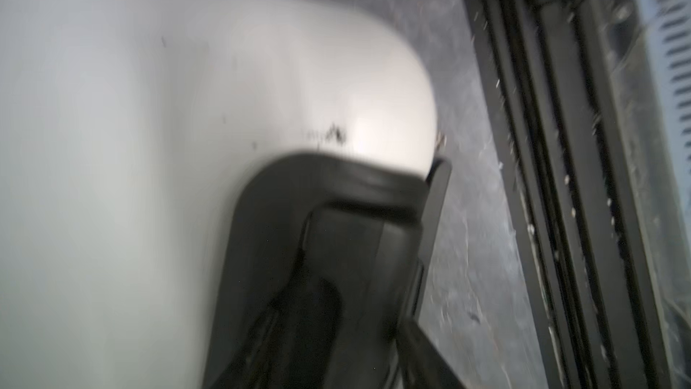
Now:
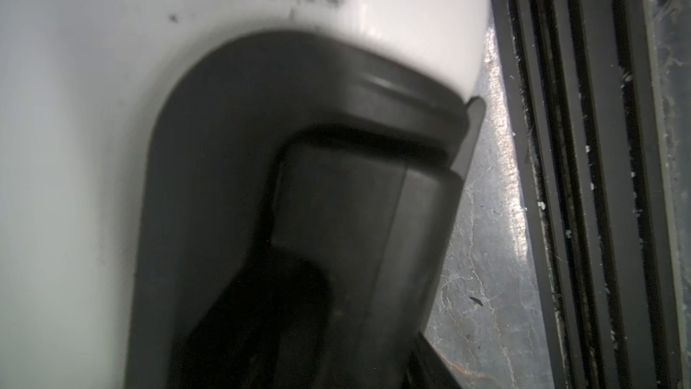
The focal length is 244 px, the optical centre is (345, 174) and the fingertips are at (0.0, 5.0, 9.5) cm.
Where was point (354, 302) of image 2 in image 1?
[354, 305]
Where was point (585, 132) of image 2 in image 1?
[564, 165]
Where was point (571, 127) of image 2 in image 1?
[551, 161]
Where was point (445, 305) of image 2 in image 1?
[445, 321]
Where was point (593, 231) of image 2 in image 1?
[578, 254]
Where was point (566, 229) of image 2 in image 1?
[554, 251]
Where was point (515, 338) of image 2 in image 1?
[512, 354]
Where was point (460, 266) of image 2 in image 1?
[458, 284]
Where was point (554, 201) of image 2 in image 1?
[542, 225]
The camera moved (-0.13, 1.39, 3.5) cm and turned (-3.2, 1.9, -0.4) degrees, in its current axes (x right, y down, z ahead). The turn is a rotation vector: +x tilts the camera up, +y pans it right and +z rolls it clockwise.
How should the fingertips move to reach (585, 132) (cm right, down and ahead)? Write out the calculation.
In image 1: (564, 165)
Lens distortion: small
With the camera's turn undone = (564, 165) rotated by (3.2, -1.9, 0.4) degrees = (551, 153)
Parallax in x = 551 - 585 = -34 px
Pixels from centre = 551 - 345 = 206 px
Depth = (focal length · move right - pixels from centre · move ahead) / parallax = (244 · (-0.13) - 206 · 3.5) / (-34) = (-31.72 - 721) / (-34) = -752.72 / (-34) = 22.1 cm
Right of the camera ≈ 21.7 cm
Down from the camera ≈ -3.6 cm
Offset = (right, down, depth) - fingertips = (21.7, -3.6, 22.1) - (0.0, 5.0, 9.5) = (21.7, -8.6, 12.6) cm
Would closing now pinch that exact spot? no
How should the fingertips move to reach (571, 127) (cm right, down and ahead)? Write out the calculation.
In image 1: (551, 161)
Lens distortion: small
With the camera's turn undone = (551, 161) rotated by (3.2, -1.9, 0.4) degrees = (538, 149)
Parallax in x = 538 - 571 = -33 px
Pixels from centre = 538 - 345 = 193 px
Depth = (focal length · move right - pixels from centre · move ahead) / parallax = (244 · (-0.13) - 193 · 3.5) / (-33) = (-31.72 - 675.5) / (-33) = -707.22 / (-33) = 21.4 cm
Right of the camera ≈ 19.9 cm
Down from the camera ≈ -3.8 cm
Offset = (right, down, depth) - fingertips = (19.9, -3.8, 21.4) - (0.0, 5.0, 9.5) = (19.9, -8.8, 11.9) cm
Would closing now pinch that exact spot? no
